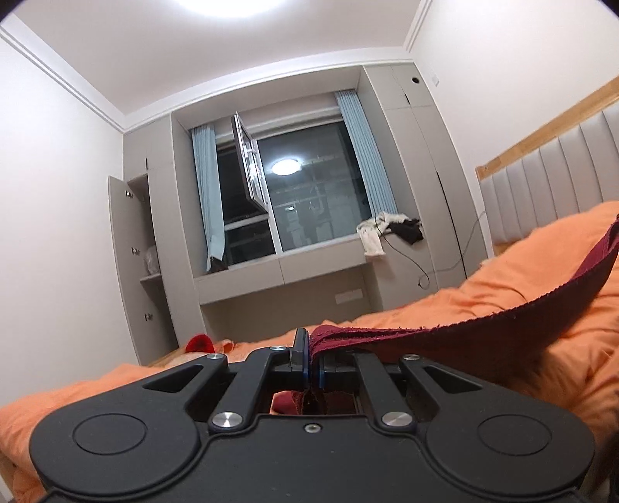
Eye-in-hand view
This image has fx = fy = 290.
1. Estimate how far from the lens the orange duvet @ (484, 293) is.
0.81 metres
2. Camera-to-spot at pixel (282, 165) range?
3.13 metres
3. At what distance from the camera does the spot at pixel (405, 64) appear?
2.30 metres
4. The spot at pixel (530, 156) — depth?
1.17 metres
5. Please tell me the depth of the spot at pixel (205, 81) as seen from the camera.
2.24 metres
6. How far is it from the orange duvet @ (484, 293) over to the spot at pixel (405, 64)?
2.65 metres
7. Please determine how far apart the spot at pixel (282, 165) and the spot at pixel (205, 81) are.
1.31 metres
